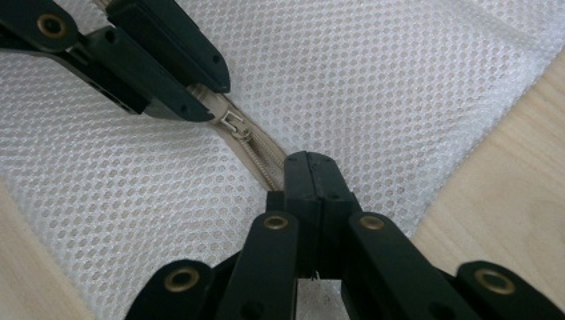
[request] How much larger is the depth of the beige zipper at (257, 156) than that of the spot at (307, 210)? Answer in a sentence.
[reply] The extra depth of the beige zipper at (257, 156) over the spot at (307, 210) is 0.044 metres.
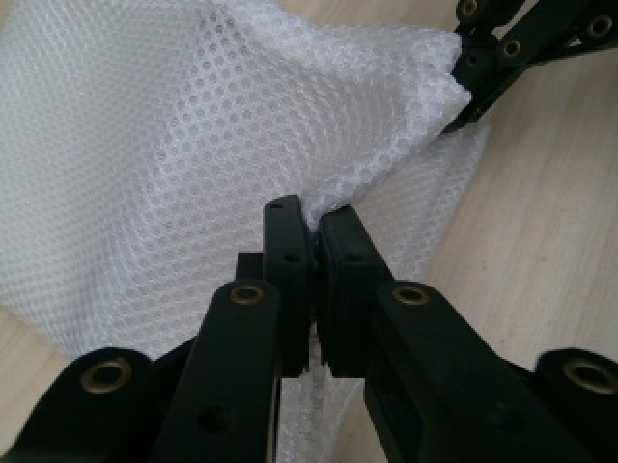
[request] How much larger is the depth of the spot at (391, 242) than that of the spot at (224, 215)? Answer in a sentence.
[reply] The extra depth of the spot at (391, 242) over the spot at (224, 215) is 0.023 metres.
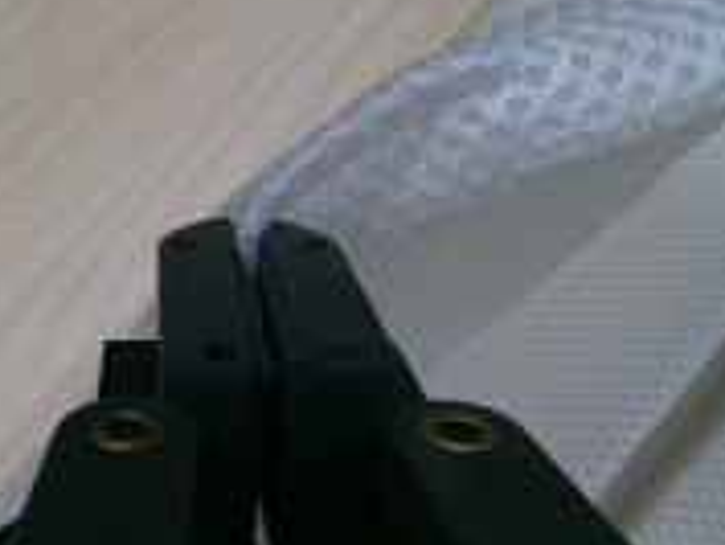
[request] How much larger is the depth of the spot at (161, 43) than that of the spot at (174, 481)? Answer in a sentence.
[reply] The extra depth of the spot at (161, 43) over the spot at (174, 481) is 0.239 metres.
